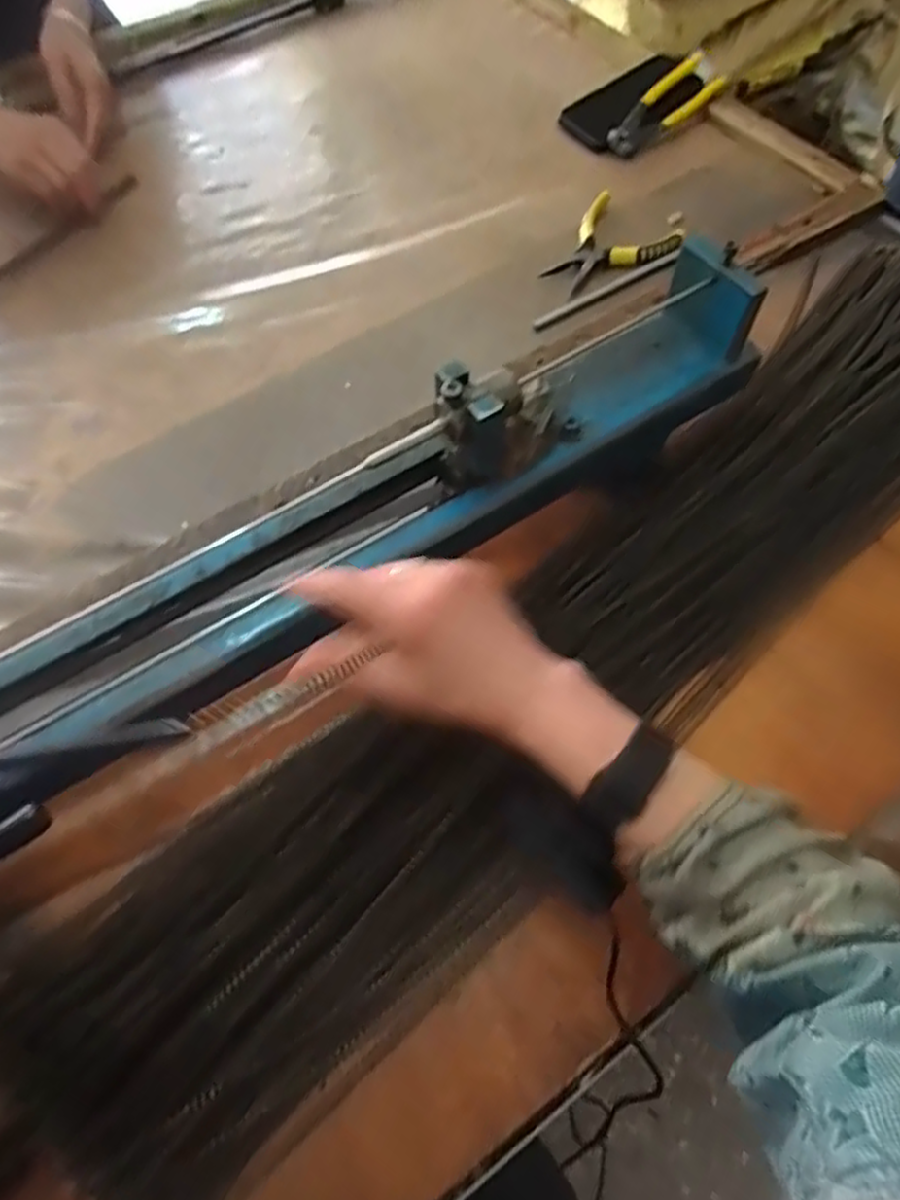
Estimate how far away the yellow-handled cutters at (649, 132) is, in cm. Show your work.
Opposite edges: (620, 158), (720, 76)
Actual size across the line of sight ≈ 14.8 cm
Apparent size = √((720 − 620)² + (158 − 76)²) = 129 px
Focal length ≈ 700 px
Distance from the camera = focal length × actual size ÷ apparent size = 700 × 14.8 ÷ 129 = 80.3 cm
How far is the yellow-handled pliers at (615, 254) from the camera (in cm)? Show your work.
Opposite edges: (606, 189), (542, 278)
Actual size across the line of sight ≈ 11.0 cm
Apparent size = √((606 − 542)² + (278 − 189)²) = 110 px
Distance from the camera = focal length × actual size ÷ apparent size = 700 × 11.0 ÷ 110 = 70.0 cm
